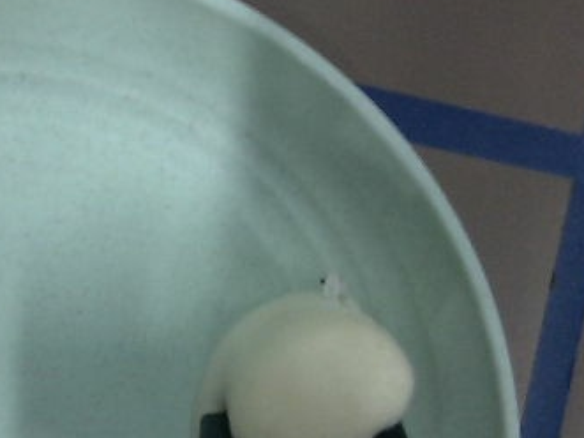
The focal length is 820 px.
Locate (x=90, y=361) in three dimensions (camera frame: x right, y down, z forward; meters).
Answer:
(-0.040, 0.028, 0.163)

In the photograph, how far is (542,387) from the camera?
0.620 feet

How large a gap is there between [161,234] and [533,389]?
0.09m

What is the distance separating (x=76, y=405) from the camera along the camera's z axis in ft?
0.54

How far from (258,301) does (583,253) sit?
0.07m

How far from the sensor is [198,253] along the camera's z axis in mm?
164

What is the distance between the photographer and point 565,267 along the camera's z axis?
0.19 meters

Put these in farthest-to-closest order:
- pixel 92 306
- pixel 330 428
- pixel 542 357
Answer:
pixel 542 357, pixel 92 306, pixel 330 428

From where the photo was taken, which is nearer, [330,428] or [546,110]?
[330,428]

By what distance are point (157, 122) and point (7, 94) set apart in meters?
0.03

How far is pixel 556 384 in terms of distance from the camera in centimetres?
19.0

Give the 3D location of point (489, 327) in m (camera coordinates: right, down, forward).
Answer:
(0.037, 0.020, 0.156)

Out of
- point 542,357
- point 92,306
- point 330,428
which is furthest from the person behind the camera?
point 542,357

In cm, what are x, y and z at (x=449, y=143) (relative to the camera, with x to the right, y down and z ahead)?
(3.4, -1.6, 17.7)

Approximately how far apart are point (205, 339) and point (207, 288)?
0.42 inches

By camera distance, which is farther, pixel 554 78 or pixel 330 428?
pixel 554 78

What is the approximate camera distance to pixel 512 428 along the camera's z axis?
0.16 m

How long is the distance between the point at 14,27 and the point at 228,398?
0.254 feet

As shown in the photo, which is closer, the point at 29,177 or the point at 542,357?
the point at 29,177

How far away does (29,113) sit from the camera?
153 mm

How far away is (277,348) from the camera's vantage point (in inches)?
5.76

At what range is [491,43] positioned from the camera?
0.18 m
